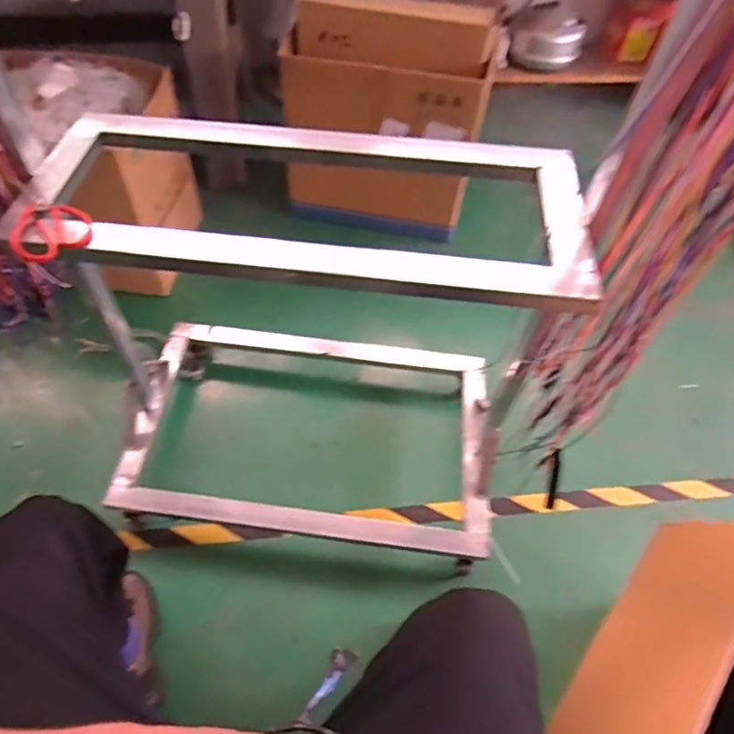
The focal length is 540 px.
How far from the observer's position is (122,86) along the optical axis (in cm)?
126.3

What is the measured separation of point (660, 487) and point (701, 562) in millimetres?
596

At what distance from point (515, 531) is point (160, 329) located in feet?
3.47

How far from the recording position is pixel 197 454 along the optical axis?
142.0 cm

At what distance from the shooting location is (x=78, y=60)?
1.36 metres

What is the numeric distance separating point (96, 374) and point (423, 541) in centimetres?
94.4

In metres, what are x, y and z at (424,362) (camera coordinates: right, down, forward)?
(0.142, -0.011, 1.393)

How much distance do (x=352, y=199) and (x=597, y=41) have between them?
1.19 m

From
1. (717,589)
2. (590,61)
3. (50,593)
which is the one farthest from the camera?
(590,61)

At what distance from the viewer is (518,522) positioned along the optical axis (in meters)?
1.24

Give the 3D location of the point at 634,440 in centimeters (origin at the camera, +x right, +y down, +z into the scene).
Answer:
(74.8, 20.6, 158.1)

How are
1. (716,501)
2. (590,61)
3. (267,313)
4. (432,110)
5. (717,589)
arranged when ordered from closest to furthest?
(717,589), (716,501), (432,110), (267,313), (590,61)

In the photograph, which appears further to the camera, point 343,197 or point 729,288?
point 343,197

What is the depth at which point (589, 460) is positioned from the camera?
5.315ft

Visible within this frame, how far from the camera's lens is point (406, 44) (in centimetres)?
138.1

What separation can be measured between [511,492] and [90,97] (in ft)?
4.36

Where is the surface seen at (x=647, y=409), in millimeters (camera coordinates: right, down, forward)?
(778, 118, 1567)

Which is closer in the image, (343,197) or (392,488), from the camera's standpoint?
(392,488)

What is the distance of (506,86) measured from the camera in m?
2.20

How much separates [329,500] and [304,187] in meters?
1.01

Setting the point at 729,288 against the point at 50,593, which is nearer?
the point at 50,593

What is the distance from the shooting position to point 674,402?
153.5 cm

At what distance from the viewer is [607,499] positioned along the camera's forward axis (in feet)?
4.26
